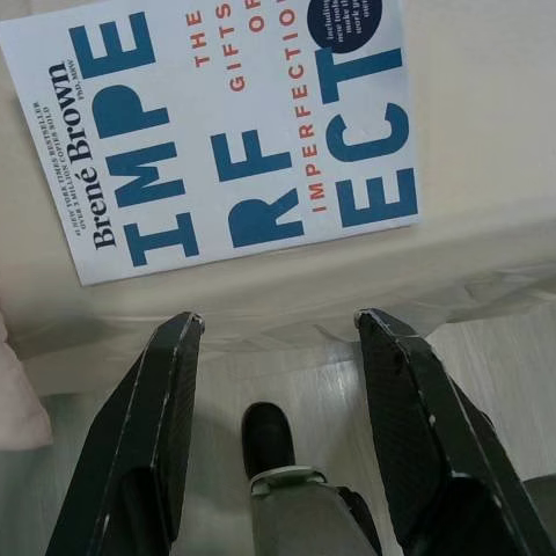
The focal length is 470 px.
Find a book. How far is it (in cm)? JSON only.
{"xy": [207, 130], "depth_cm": 25.5}
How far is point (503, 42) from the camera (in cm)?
27.0
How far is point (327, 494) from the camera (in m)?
0.34
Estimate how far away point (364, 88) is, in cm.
24.1
